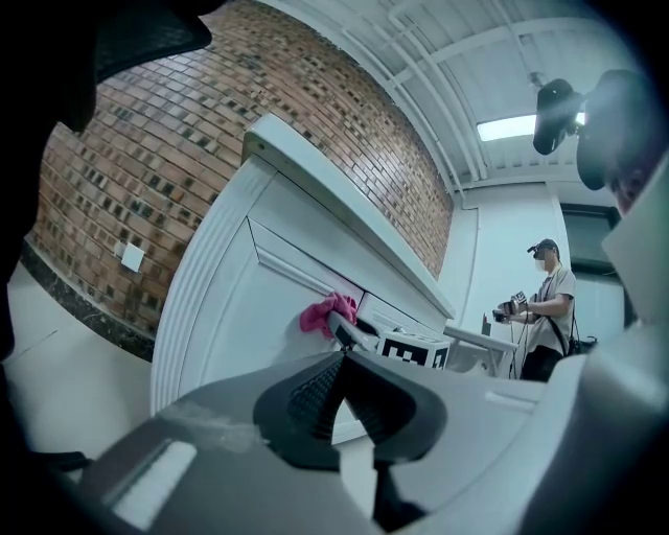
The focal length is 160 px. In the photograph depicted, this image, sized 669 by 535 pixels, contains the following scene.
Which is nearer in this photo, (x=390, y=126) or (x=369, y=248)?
(x=369, y=248)

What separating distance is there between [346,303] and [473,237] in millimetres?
2161

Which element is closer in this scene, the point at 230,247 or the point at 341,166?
the point at 230,247

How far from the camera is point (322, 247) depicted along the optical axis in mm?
284

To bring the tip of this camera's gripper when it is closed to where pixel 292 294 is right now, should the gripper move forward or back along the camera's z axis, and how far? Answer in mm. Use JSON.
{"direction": "forward", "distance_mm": 154}

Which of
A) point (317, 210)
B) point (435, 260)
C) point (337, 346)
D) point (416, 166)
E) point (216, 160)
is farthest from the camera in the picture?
point (435, 260)

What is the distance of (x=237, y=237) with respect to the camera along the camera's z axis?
203 millimetres

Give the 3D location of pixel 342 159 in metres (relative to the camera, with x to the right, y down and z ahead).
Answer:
(0.023, -0.649, 0.818)

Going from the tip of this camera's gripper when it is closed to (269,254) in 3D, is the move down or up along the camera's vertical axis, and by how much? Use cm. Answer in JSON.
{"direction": "up", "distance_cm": 7.7}

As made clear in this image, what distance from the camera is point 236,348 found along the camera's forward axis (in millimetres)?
214

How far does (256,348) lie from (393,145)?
5.048ft

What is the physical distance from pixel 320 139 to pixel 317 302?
89.6 centimetres

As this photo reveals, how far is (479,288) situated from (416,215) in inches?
41.39

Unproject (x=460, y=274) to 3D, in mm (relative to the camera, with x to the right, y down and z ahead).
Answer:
(1401, 54, 1552)

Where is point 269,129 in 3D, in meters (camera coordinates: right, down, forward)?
(-0.096, -0.196, 0.166)

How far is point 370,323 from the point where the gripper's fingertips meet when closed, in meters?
0.194

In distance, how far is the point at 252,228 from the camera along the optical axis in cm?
21.3

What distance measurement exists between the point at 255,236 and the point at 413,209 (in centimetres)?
139.4

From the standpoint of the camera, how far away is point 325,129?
731 mm

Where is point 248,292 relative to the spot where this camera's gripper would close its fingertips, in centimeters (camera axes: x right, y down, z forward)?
(-14.6, -1.9, 11.1)

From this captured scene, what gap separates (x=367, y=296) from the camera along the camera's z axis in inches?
14.19

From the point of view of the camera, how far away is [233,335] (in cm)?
21.1

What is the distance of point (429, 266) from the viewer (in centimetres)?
153.2

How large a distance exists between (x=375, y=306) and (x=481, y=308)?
5.387ft

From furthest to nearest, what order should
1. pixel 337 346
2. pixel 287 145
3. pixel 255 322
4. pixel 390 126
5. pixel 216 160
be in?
pixel 390 126 → pixel 216 160 → pixel 337 346 → pixel 255 322 → pixel 287 145

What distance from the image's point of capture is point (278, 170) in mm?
222

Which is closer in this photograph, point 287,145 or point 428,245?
point 287,145
